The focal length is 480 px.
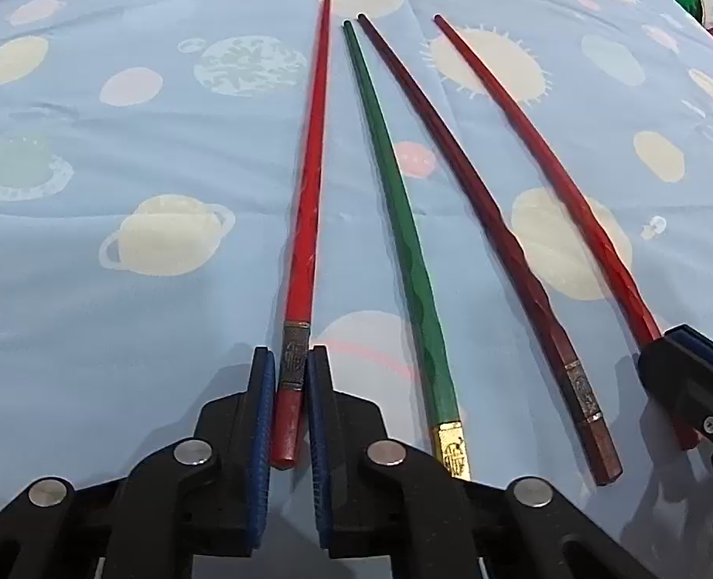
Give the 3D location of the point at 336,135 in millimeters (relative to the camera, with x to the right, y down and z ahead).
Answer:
(-7, -59, 178)

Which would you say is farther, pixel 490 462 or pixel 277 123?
pixel 277 123

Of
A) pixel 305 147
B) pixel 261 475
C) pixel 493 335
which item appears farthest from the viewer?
pixel 305 147

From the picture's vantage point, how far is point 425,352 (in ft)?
0.448

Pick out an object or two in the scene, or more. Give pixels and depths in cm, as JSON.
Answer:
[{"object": "dark red chopstick", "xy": [503, 239], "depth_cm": 15.9}, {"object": "blue planet-print tablecloth", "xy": [18, 215], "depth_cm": 14.1}, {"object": "green chopstick", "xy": [397, 221], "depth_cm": 15.9}]

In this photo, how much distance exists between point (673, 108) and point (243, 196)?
25.3 cm

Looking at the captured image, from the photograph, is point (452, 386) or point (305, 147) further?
point (305, 147)

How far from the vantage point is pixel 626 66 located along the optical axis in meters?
0.240

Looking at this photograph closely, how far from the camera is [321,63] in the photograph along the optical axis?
0.653ft

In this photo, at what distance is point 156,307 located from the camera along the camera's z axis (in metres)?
0.134

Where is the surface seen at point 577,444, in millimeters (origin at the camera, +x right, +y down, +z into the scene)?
(68, 48, 129)

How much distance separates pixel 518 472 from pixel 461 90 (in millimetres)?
163

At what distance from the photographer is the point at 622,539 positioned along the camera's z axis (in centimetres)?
11.4

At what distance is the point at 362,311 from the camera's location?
143mm

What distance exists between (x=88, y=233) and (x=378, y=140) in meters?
0.113

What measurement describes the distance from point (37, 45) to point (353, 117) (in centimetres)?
18.4

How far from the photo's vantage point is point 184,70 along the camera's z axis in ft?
0.620

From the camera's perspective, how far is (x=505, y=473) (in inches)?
4.83
